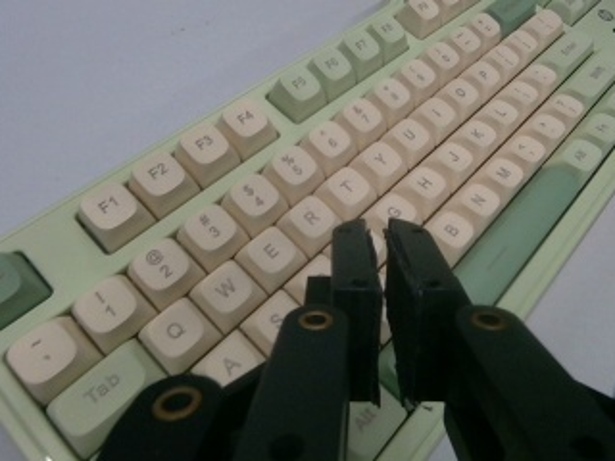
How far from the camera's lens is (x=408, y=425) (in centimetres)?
12.0

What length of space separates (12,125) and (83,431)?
15.7cm

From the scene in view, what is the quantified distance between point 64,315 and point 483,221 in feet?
0.471

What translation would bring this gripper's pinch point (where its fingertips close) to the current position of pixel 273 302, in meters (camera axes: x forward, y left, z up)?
(0.019, 0.027, -0.015)

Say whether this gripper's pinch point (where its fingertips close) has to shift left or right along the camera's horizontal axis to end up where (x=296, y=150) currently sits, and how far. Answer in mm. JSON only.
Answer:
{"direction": "left", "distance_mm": 20}

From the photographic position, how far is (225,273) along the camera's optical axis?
0.441 feet

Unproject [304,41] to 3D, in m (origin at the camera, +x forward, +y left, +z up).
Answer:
(0.243, 0.001, 0.110)

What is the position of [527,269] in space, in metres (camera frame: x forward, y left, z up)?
(0.148, -0.081, -0.014)

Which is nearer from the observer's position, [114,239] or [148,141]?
[114,239]

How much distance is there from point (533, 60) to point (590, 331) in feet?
0.448

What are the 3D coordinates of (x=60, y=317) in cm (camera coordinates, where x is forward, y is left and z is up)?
(12.6, 7.2, -2.6)

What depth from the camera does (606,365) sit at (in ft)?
0.505

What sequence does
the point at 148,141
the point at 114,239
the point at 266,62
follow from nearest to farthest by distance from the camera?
the point at 114,239 → the point at 148,141 → the point at 266,62

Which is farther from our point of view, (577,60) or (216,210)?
(577,60)

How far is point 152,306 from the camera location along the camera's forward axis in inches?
5.22

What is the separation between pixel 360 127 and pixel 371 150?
0.011 meters

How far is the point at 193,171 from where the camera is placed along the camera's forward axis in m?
0.151

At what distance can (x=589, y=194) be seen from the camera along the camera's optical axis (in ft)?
0.547

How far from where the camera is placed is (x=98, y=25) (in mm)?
241

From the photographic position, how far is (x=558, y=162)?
0.170 meters

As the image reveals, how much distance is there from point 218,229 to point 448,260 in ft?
0.262

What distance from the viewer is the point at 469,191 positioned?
0.518 feet

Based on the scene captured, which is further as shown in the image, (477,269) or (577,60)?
(577,60)

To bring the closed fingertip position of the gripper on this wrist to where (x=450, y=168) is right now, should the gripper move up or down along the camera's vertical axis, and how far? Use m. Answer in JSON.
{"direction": "up", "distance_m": 0.032}

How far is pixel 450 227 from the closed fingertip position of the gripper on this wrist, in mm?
51

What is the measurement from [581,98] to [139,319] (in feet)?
0.690

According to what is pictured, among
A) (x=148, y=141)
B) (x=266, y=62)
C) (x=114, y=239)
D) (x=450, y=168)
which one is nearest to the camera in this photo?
(x=114, y=239)
